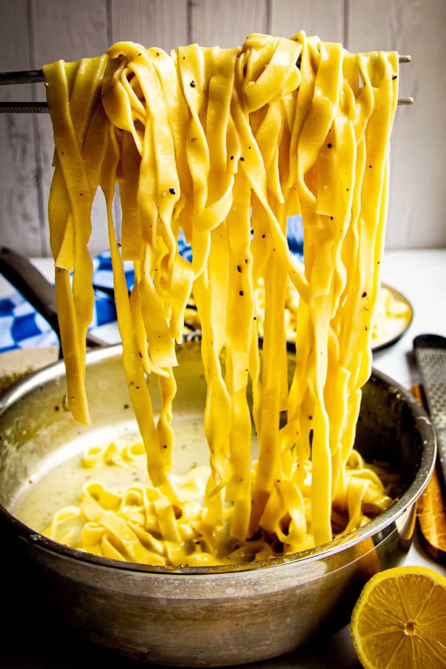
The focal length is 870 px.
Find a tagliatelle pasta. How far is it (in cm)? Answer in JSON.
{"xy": [236, 233], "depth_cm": 46.6}
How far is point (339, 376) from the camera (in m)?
0.490
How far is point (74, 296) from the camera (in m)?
0.466
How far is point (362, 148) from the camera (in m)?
0.462
